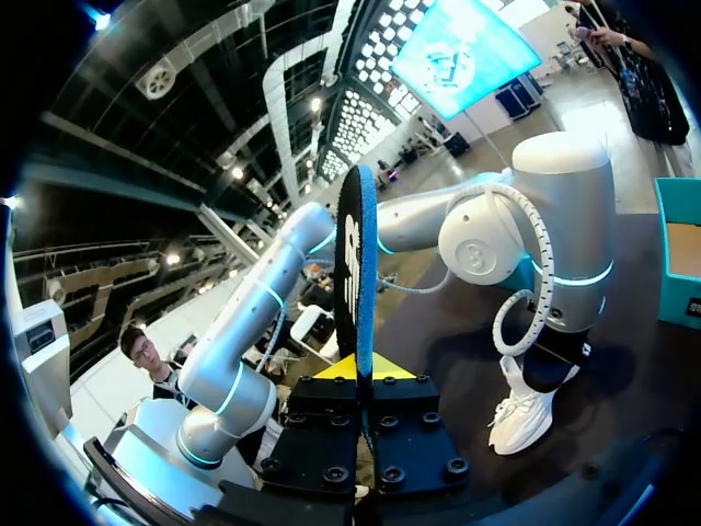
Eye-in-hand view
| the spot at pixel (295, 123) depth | 5.61m. |
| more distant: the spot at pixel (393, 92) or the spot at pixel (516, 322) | The spot at pixel (393, 92). |
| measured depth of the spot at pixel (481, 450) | 0.33m. |
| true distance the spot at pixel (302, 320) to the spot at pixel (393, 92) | 6.77m. |
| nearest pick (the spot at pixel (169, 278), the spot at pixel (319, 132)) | The spot at pixel (169, 278). |
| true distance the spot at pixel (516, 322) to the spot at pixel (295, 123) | 7.22m. |
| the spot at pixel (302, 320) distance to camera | 2.31m. |
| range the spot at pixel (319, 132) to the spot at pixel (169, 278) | 6.62m. |
